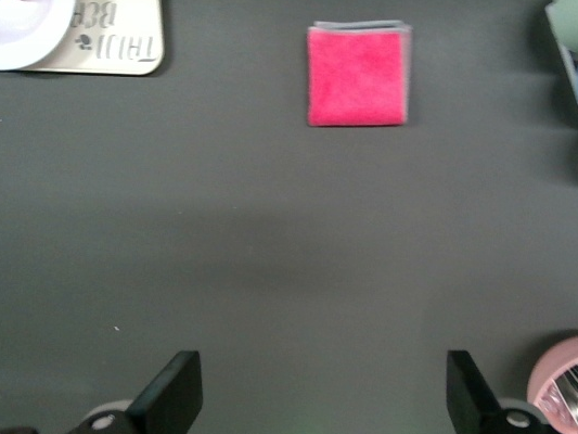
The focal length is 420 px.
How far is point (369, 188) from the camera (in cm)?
56.1
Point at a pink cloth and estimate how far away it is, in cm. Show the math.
Location: (358, 59)
Edge pixels: (359, 23), (359, 125)
Size in the image = 125 - 23 = 102 px
True size ≈ 12.0 cm
Depth = focal length · true size / size in the image = 420 · 12.0 / 102 = 49.4 cm
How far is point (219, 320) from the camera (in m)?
0.63
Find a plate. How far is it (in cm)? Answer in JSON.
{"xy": [33, 14], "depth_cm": 52.9}
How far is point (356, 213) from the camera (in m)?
0.57
